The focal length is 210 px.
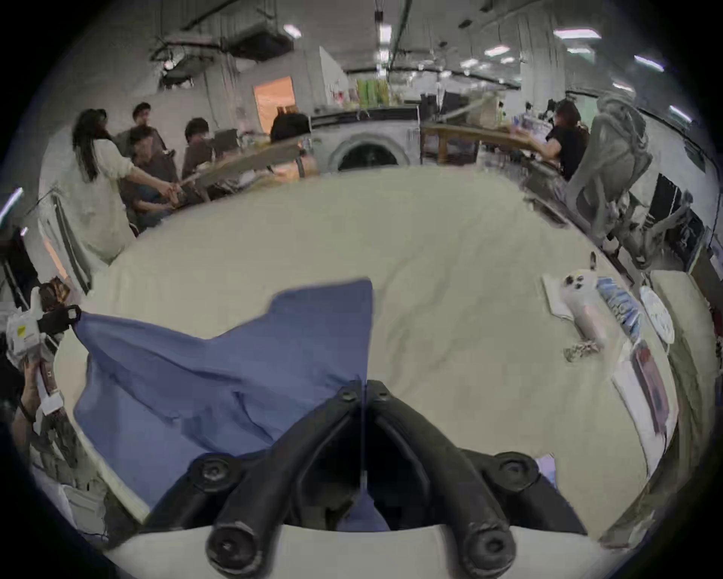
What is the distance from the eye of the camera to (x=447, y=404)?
173 millimetres

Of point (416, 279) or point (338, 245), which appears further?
point (338, 245)

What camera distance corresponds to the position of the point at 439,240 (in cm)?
36.1

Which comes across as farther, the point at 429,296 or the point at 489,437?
the point at 429,296

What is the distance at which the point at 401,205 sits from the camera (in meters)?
0.485

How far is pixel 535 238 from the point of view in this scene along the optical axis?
34.9 centimetres

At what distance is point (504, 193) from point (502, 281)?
0.473 meters

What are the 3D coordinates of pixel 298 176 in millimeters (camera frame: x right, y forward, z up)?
(-408, 1235, 733)

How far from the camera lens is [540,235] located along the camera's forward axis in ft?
1.171

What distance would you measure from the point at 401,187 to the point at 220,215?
0.641 metres

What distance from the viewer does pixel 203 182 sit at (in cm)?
99.8

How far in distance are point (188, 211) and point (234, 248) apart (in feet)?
2.762

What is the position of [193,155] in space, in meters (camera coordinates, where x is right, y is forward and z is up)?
(-0.947, 0.800, 0.760)

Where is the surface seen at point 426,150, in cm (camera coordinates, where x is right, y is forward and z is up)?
(36.2, 99.7, 77.4)

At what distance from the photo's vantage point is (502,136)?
0.803 metres

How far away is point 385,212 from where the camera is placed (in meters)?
0.464

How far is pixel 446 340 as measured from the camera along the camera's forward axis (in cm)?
22.2

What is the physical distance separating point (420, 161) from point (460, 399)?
3.951 feet

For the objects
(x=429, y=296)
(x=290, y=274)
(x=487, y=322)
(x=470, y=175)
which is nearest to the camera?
(x=487, y=322)

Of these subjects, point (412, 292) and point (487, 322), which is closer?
point (487, 322)

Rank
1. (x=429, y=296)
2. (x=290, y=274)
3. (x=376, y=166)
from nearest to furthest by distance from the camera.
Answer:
1. (x=429, y=296)
2. (x=290, y=274)
3. (x=376, y=166)

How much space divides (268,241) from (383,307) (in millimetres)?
309

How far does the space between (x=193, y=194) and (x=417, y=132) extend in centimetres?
154.4
